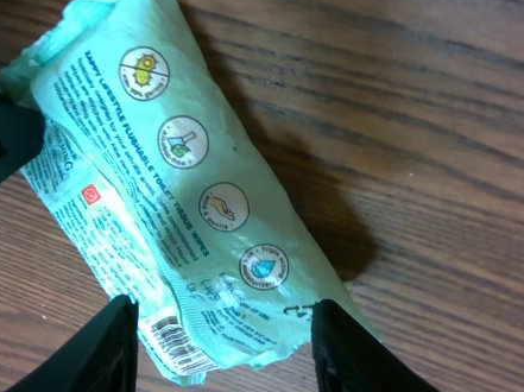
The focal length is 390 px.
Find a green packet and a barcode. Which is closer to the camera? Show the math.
Green packet: pixel (156, 184), depth ≈ 9.9 cm
Barcode: pixel (187, 355), depth ≈ 12.3 cm
Compare the depths: 9.9 < 12.3
Closer: green packet
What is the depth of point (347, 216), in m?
0.123
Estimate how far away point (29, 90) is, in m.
0.115
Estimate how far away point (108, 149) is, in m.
0.103
